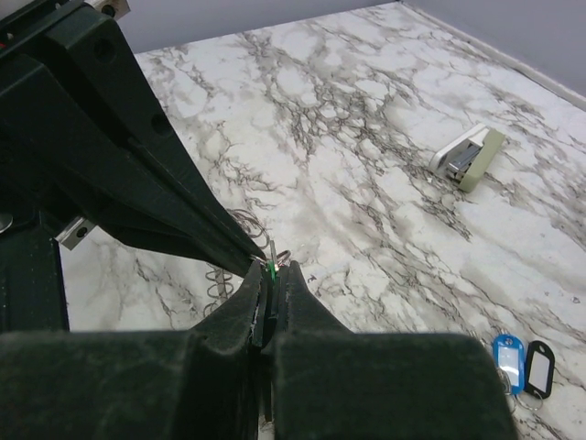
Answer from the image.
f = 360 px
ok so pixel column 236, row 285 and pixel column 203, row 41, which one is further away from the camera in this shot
pixel column 203, row 41

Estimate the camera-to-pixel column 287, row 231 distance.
37 cm or so.

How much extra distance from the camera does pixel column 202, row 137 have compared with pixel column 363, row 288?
14 cm.

